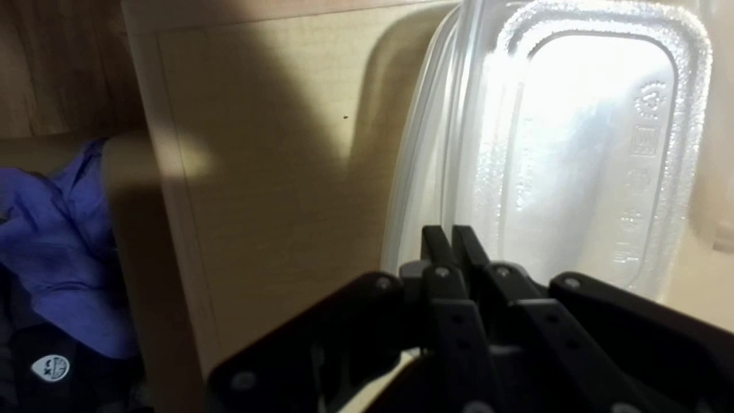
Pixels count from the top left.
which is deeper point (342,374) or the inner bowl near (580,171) The inner bowl near (580,171).
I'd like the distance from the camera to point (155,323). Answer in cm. 37.9 cm.
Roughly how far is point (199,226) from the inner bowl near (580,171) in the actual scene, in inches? 9.7 in.
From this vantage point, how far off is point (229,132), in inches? 11.2 in.
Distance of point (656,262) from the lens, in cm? 23.1 cm.
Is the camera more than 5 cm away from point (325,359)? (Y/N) Y.
